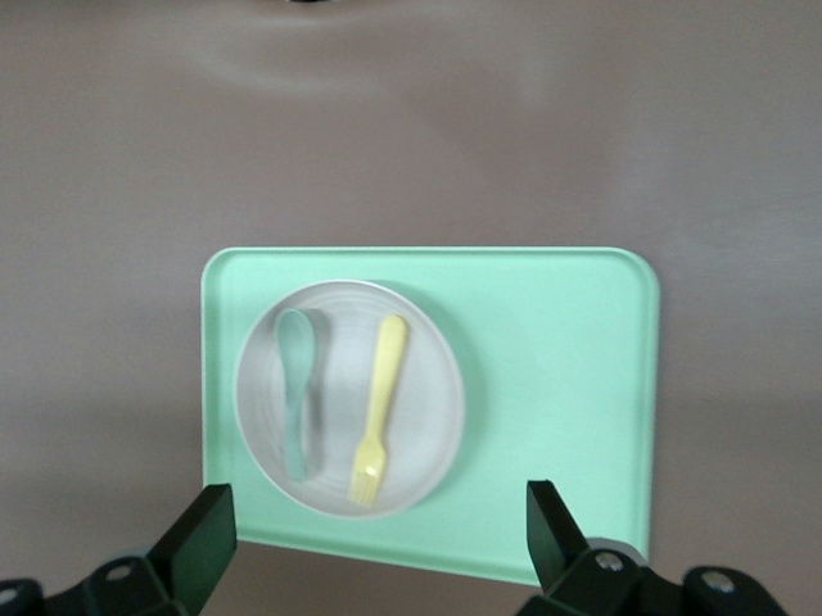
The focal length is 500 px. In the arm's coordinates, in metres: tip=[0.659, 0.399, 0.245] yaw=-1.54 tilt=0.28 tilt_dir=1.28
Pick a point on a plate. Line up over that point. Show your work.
Plate: pixel (343, 308)
Where the gripper would land: (477, 374)
Offset right in the image ≈ -0.110 m
Offset up in the image ≈ 0.054 m
Image right, in the arm's axes = (cos(yaw), sin(yaw)) = (cos(-1.54), sin(-1.54)) = (0.031, -1.000)
Image up, in the arm's axes = (-sin(yaw), cos(yaw)) = (1.000, 0.031)
Move = offset right × image right + offset up × image up = -0.110 × (0.031, -1.000) + 0.054 × (1.000, 0.031) = (0.051, 0.112) m
Goal = tip + move = (0.659, 0.399) + (0.051, 0.112) = (0.710, 0.511) m
Distance to move = √(0.051² + 0.112²) = 0.123 m
Lined up already (within 0.02 m)? 0.123 ≥ 0.02, so no
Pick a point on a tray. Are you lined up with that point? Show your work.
Tray: pixel (549, 327)
Where the gripper would land: (477, 374)
Offset right in the image ≈ 0.056 m
Offset up in the image ≈ 0.038 m
Image right, in the arm's axes = (cos(yaw), sin(yaw)) = (cos(-1.54), sin(-1.54)) = (0.031, -1.000)
Image up, in the arm's axes = (-sin(yaw), cos(yaw)) = (1.000, 0.031)
Move = offset right × image right + offset up × image up = 0.056 × (0.031, -1.000) + 0.038 × (1.000, 0.031) = (0.040, -0.055) m
Goal = tip + move = (0.659, 0.399) + (0.040, -0.055) = (0.699, 0.344) m
Distance to move = √(0.040² + (-0.055)²) = 0.068 m
Lined up (within 0.02 m)? 0.068 ≥ 0.02, so no
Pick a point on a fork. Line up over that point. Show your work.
Fork: pixel (369, 456)
Where the gripper would land: (477, 374)
Offset right in the image ≈ -0.089 m
Offset up in the image ≈ -0.069 m
Image right, in the arm's axes = (cos(yaw), sin(yaw)) = (cos(-1.54), sin(-1.54)) = (0.031, -1.000)
Image up, in the arm's axes = (-sin(yaw), cos(yaw)) = (1.000, 0.031)
Move = offset right × image right + offset up × image up = -0.089 × (0.031, -1.000) + (-0.069) × (1.000, 0.031) = (-0.072, 0.087) m
Goal = tip + move = (0.659, 0.399) + (-0.072, 0.087) = (0.587, 0.486) m
Distance to move = √((-0.072)² + 0.087²) = 0.113 m
Lined up already (within 0.02 m)? 0.113 ≥ 0.02, so no
